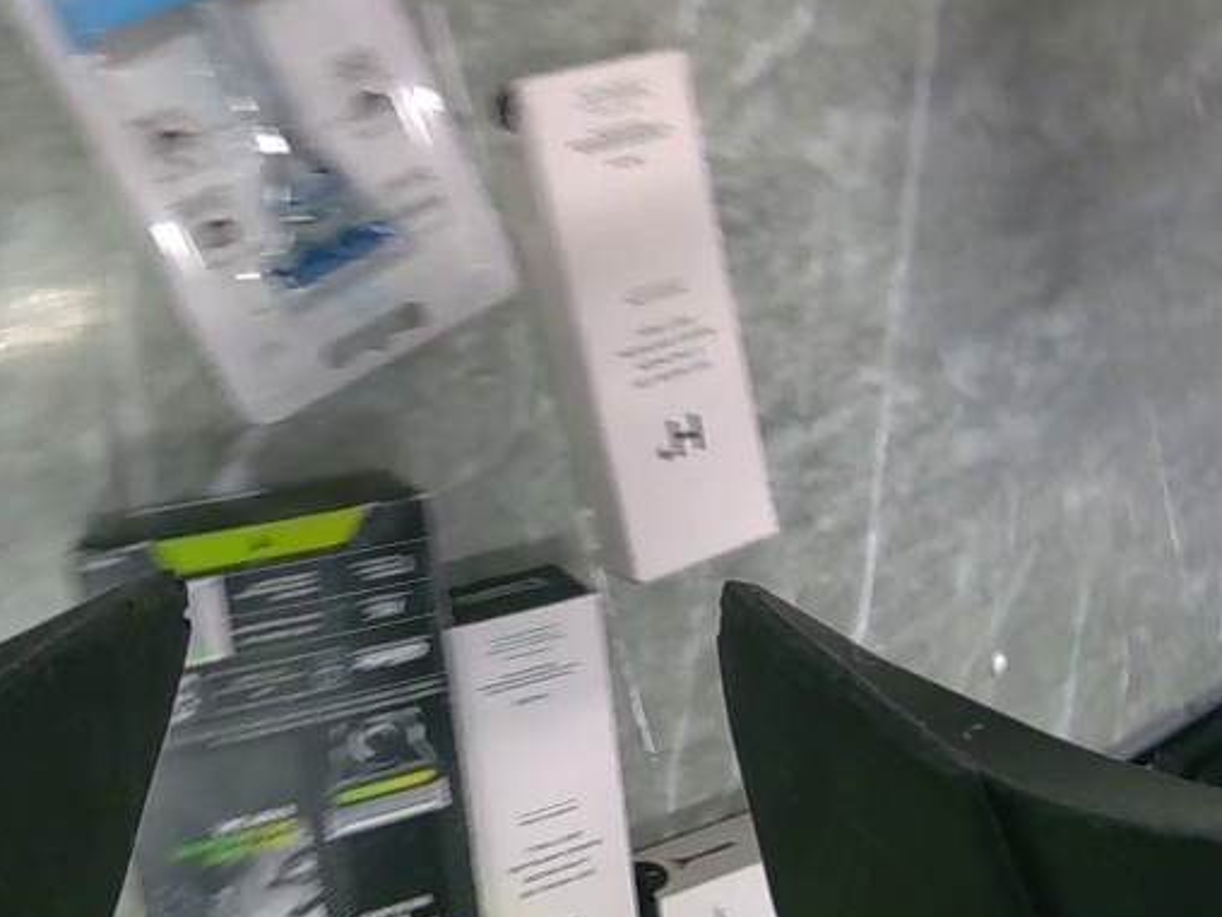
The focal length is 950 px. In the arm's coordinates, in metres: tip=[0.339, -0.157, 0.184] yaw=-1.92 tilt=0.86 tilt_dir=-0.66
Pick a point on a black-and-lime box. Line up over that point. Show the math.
Black-and-lime box: pixel (306, 872)
Where the gripper would land: (327, 518)
Error right in the picture ≈ -0.006 m
Error up in the picture ≈ -0.102 m
Picture right, in the arm's axes = (cos(yaw), sin(yaw)) = (cos(-1.92), sin(-1.92)) = (-0.342, -0.940)
Picture up, in the arm's axes = (-sin(yaw), cos(yaw)) = (0.940, -0.342)
Move = error right · picture right + error up · picture up = -0.006 · (-0.342, -0.940) + (-0.102) · (0.940, -0.342) = (-0.094, 0.041) m
New position = tip + move = (0.339, -0.157) + (-0.094, 0.041) = (0.245, -0.116) m
Length of the move = √((-0.094)² + 0.041²) = 0.103 m
Lined up before moving (within 0.02 m)? 0.103 ≥ 0.02, so no
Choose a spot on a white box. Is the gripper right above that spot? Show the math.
White box: pixel (631, 290)
Where the gripper would land: (327, 518)
Error right in the picture ≈ 0.099 m
Error up in the picture ≈ 0.069 m
Picture right, in the arm's axes = (cos(yaw), sin(yaw)) = (cos(-1.92), sin(-1.92)) = (-0.342, -0.940)
Picture up, in the arm's axes = (-sin(yaw), cos(yaw)) = (0.940, -0.342)
Move = error right · picture right + error up · picture up = 0.099 · (-0.342, -0.940) + 0.069 · (0.940, -0.342) = (0.031, -0.117) m
New position = tip + move = (0.339, -0.157) + (0.031, -0.117) = (0.370, -0.274) m
Length of the move = √(0.031² + (-0.117)²) = 0.121 m
Lined up (within 0.02 m)? 0.121 ≥ 0.02, so no
